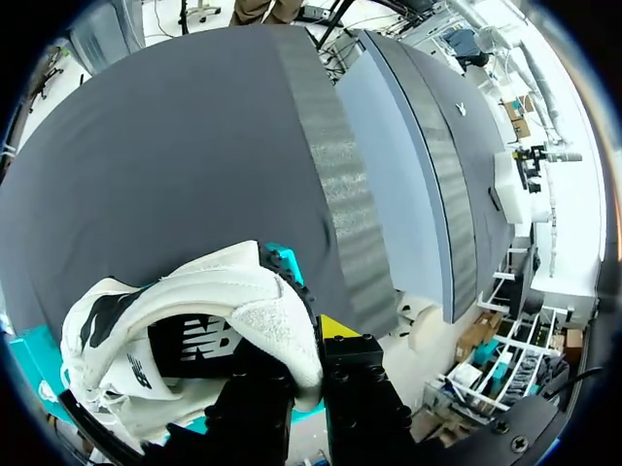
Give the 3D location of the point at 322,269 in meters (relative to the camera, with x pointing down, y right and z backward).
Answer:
(0.064, 0.026, -0.415)

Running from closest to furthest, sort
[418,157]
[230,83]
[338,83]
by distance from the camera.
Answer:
[230,83] < [418,157] < [338,83]

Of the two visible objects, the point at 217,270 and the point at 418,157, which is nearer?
the point at 217,270

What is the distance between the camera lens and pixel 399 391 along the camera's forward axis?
1646mm

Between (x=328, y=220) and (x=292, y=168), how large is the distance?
0.130 meters

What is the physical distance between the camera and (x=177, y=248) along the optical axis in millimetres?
317

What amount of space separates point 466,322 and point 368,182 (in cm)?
293.2

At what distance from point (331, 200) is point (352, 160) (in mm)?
113

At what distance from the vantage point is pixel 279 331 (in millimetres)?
74

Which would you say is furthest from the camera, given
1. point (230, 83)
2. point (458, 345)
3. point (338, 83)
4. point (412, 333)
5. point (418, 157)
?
point (458, 345)

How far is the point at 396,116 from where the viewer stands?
0.609 meters

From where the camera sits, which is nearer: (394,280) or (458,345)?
(394,280)

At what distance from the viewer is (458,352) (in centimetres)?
197.1

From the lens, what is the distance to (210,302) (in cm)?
7.6

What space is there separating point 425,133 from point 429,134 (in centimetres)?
2.3

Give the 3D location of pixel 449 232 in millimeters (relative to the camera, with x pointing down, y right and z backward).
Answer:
(-19, 485, -592)

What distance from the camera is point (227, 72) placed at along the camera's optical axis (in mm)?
331

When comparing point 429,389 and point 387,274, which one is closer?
point 387,274

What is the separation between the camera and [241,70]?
1.121ft

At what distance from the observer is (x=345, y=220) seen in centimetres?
43.4

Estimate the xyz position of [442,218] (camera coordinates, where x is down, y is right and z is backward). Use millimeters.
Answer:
(-66, 456, -595)

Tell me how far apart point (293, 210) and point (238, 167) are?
13.6cm

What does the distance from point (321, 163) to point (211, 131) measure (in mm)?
238
